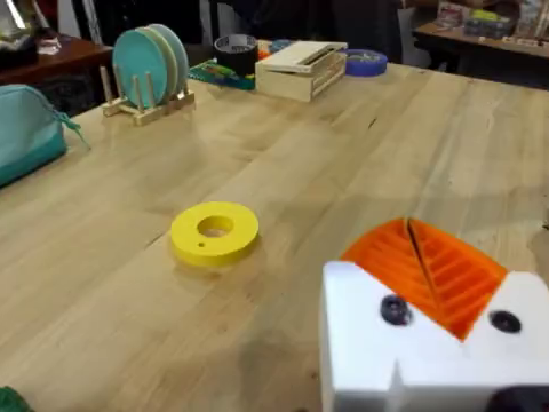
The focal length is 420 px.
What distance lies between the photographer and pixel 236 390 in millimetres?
302

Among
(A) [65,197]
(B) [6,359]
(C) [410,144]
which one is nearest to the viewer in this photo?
(B) [6,359]

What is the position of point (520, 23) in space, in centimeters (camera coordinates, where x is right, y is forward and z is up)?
(90.3, 146.9, 66.9)

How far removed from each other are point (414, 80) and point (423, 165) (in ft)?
1.181

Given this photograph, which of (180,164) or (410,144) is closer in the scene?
(180,164)

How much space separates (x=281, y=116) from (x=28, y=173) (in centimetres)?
37.0

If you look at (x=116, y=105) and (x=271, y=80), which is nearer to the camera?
(x=116, y=105)

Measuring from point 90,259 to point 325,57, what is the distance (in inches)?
21.95

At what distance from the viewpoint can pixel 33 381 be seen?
1.022 feet

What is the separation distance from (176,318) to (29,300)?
13.1 centimetres

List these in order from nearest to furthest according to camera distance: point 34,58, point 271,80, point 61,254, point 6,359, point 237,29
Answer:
point 6,359 < point 61,254 < point 271,80 < point 34,58 < point 237,29

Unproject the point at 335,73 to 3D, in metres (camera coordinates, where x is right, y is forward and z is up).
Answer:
(0.123, 0.824, 0.263)

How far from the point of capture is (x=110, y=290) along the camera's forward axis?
0.383 m

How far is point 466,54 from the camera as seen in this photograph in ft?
5.192

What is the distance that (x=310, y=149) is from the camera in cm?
60.2

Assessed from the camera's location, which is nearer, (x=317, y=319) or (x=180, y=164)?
(x=317, y=319)

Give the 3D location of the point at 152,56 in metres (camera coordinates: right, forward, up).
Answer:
(-0.184, 0.651, 0.227)

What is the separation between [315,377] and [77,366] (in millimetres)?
178

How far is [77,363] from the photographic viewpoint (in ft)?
1.060

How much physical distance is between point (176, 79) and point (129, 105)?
0.299 ft

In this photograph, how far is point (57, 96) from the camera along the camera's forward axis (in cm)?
137.9

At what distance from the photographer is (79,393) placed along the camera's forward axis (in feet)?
0.997

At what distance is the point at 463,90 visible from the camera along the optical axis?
31.71 inches
